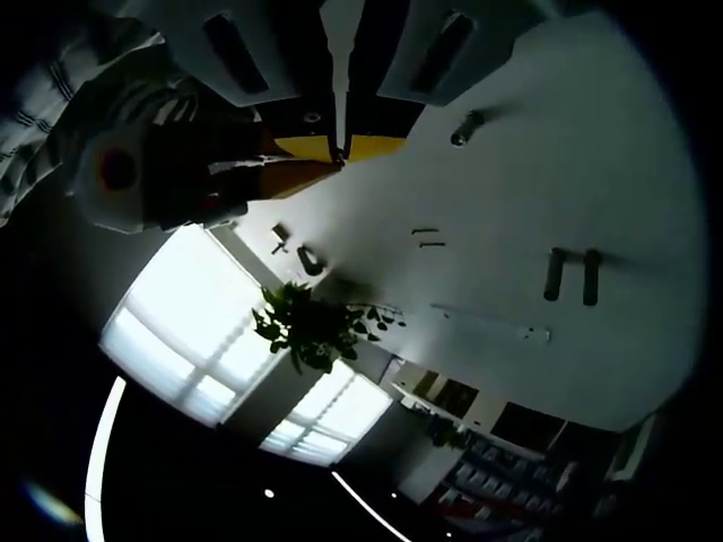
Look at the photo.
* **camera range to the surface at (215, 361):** 215 cm
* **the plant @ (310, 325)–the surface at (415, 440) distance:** 502 cm
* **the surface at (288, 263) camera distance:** 122 cm
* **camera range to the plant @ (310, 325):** 79 cm
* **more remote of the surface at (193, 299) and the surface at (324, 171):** the surface at (193, 299)
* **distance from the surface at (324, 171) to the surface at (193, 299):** 243 cm
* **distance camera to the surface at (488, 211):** 25 cm
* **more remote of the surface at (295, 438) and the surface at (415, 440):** the surface at (415, 440)
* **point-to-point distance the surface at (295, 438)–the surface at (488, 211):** 376 cm
